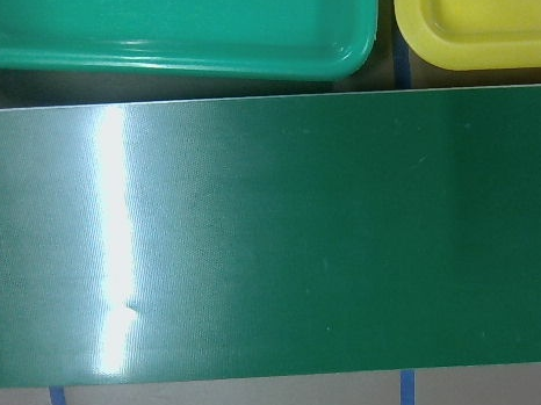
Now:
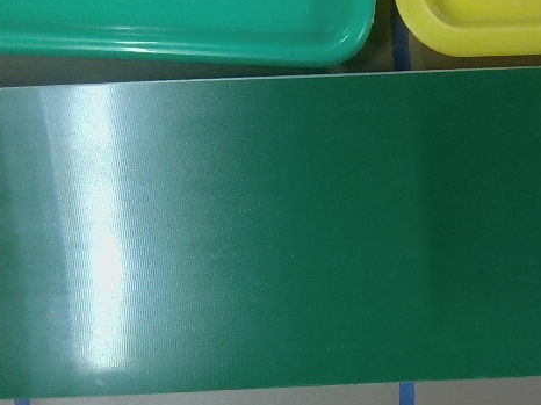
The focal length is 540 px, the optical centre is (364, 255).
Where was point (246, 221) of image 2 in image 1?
[260, 228]
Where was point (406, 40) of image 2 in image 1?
[406, 50]
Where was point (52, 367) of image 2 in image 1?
[87, 359]
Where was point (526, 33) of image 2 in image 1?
[519, 47]
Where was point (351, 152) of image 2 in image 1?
[354, 166]
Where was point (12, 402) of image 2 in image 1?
[46, 386]
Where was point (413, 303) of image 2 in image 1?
[412, 301]
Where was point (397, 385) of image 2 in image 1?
[403, 371]
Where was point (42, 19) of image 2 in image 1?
[63, 33]
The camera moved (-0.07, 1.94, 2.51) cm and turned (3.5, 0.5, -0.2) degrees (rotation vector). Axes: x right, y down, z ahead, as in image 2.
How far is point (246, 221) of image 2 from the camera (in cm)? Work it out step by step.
In image 1: (260, 228)
Lens distortion: small
Without the rotation = (260, 228) rotated by (-3.5, -0.5, 0.2) degrees = (255, 261)
Parallax in y = 261 - 221 = 40 px
Pixels from centre = 261 - 255 = 6 px
Depth = (focal length * move down - pixels from centre * move ahead) / parallax = (540 * 1.94 - 6 * 2.51) / 40 = (1047.6 - 15.06) / 40 = 1032.54 / 40 = 25.8 cm
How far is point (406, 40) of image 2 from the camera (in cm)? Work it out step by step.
In image 1: (406, 50)
Lens distortion: small
Without the rotation = (406, 50) rotated by (-3.5, -0.5, 0.2) degrees = (401, 87)
Parallax in y = 87 - 40 = 47 px
Pixels from centre = 87 - 255 = -168 px
Depth = (focal length * move down - pixels from centre * move ahead) / parallax = (540 * 1.94 - (-168) * 2.51) / 47 = (1047.6 - (-421.68)) / 47 = 1469.28 / 47 = 31.3 cm
